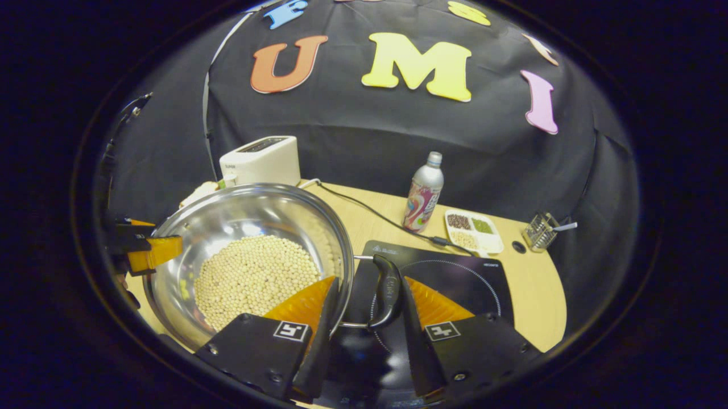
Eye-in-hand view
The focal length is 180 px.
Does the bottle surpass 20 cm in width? no
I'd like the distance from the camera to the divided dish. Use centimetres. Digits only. 40.9
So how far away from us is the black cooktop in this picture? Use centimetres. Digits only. 25.1
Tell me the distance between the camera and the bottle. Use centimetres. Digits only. 35.7
